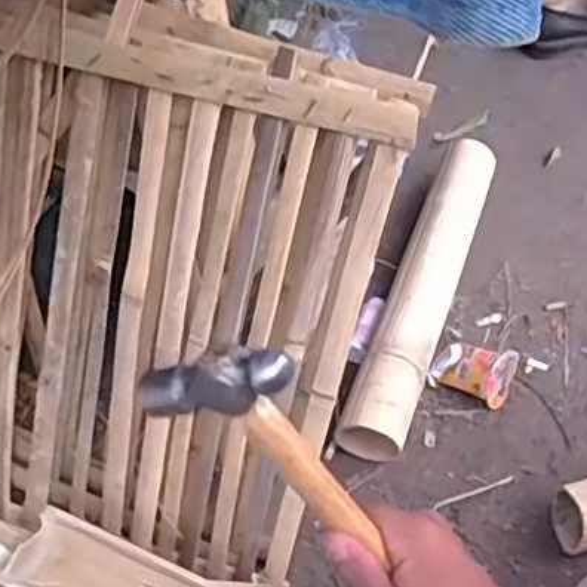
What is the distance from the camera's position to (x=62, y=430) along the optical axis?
33.48 inches

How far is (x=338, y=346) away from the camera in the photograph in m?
0.74

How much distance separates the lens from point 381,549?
0.43 meters

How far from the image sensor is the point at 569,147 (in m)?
1.26

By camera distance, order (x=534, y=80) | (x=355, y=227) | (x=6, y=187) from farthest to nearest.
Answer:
(x=534, y=80) > (x=6, y=187) > (x=355, y=227)

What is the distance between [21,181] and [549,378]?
62.9 centimetres

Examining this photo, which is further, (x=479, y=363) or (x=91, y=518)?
(x=479, y=363)

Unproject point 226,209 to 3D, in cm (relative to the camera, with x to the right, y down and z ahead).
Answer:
(-5.8, -7.1, 75.3)

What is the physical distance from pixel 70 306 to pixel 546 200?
2.297ft

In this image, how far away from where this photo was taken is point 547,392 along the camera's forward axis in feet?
3.23

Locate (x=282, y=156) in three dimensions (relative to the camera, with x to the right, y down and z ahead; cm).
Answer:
(-0.8, -11.3, 72.0)

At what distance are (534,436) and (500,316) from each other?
0.588 feet

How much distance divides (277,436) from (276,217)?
0.38 metres

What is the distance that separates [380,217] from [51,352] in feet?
1.17

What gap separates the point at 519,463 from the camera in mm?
917

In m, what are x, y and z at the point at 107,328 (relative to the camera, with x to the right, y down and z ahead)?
(-0.176, 0.035, 0.809)

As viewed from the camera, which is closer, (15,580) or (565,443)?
(15,580)

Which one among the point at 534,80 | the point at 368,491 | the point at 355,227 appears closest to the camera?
the point at 355,227

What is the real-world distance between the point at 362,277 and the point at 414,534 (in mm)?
317

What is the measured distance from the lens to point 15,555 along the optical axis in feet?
2.58

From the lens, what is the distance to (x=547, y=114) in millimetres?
1297

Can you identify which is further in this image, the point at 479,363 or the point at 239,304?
the point at 479,363

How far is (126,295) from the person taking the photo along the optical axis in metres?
0.79
